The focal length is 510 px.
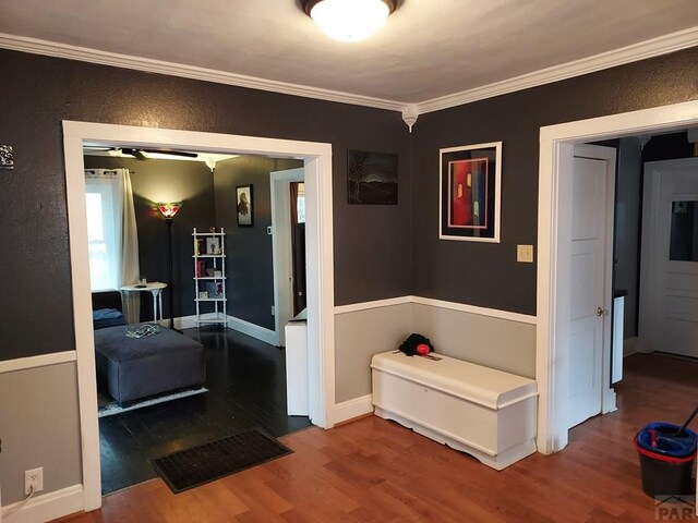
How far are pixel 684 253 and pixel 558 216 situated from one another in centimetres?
314

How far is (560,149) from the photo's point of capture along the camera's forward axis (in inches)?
127

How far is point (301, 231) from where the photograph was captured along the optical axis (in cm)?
604

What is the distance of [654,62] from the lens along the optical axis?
274 centimetres

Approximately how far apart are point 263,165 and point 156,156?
171 centimetres

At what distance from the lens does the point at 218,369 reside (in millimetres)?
5254

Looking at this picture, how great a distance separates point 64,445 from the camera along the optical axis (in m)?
2.75

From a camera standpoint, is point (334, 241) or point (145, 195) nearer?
point (334, 241)

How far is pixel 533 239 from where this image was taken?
133 inches

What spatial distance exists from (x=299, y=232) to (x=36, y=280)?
11.7ft

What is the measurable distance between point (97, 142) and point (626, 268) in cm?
518

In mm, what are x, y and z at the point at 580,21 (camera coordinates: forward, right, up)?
(2363, 1068, 1108)

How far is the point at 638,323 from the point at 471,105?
3539 millimetres

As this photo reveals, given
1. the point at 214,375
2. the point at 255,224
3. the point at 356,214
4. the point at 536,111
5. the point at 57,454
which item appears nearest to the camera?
the point at 57,454

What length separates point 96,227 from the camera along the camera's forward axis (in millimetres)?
6598

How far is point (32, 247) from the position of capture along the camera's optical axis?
2.62 m

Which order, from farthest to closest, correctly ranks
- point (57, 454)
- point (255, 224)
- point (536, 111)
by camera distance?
point (255, 224), point (536, 111), point (57, 454)

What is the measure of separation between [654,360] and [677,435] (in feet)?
9.24

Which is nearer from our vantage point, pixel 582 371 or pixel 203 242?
pixel 582 371

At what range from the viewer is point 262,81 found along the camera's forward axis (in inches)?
130

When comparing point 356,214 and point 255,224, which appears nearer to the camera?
point 356,214

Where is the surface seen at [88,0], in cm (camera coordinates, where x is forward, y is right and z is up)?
(207, -105, 106)

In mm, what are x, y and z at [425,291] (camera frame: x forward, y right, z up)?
(4188, 628, -245)
